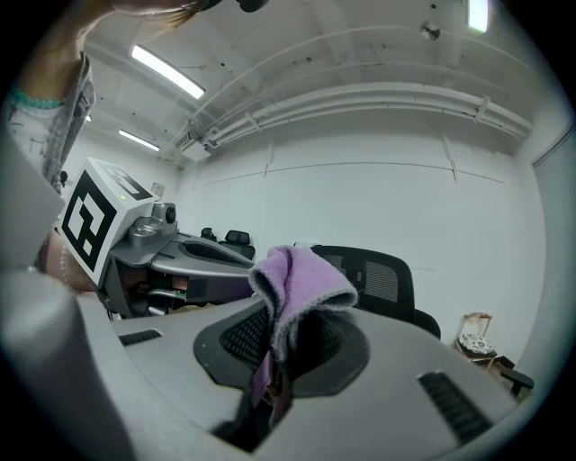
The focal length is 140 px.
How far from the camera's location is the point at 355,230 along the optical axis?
1.268 m

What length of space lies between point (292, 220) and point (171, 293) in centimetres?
153.6

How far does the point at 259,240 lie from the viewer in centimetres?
177.2

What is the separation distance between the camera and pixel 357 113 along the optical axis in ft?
4.782

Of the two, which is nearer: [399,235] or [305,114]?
[399,235]

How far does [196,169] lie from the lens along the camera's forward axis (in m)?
3.226

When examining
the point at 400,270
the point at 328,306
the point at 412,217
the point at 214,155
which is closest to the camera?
the point at 328,306

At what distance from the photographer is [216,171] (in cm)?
265.4

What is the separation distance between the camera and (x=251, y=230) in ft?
6.126

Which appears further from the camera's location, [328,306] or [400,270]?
[400,270]

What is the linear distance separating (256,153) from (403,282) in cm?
253.8

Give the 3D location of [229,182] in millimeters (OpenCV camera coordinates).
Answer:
(-1087, -854, 2328)

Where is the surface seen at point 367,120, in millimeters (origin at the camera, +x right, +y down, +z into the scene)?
(1054, -1450, 1380)

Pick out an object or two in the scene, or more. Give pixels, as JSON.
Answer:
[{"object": "cloth", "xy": [299, 285]}]

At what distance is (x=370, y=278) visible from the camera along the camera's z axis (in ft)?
0.965

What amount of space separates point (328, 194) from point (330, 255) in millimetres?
1215

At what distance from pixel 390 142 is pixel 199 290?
199.6 centimetres

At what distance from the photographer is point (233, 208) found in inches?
84.09
